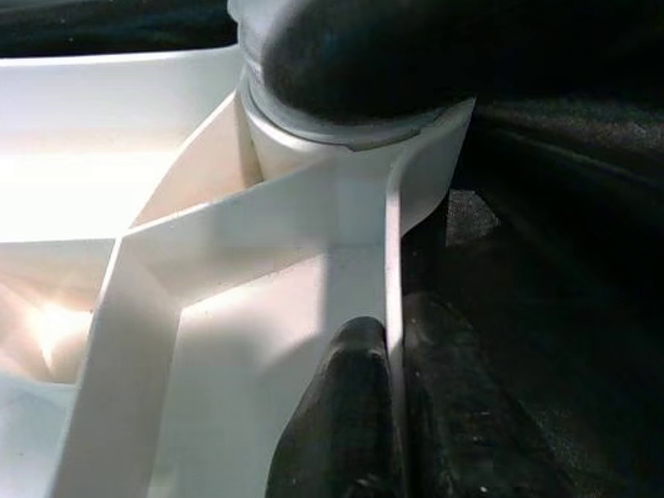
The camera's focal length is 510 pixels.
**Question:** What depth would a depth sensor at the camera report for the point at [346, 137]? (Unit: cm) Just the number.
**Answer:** 11.2

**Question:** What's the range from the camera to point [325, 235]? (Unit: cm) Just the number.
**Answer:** 13.9

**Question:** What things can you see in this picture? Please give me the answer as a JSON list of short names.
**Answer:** ["white tray with compartments", "black gripper fingers", "round whitish object with a dark top", "dark background"]

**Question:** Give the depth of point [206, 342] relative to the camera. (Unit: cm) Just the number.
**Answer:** 13.6

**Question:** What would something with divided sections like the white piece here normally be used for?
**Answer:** It's normally used for holding small items and keeping them sorted.

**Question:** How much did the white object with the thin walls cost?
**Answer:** I can't tell its price from the photo.

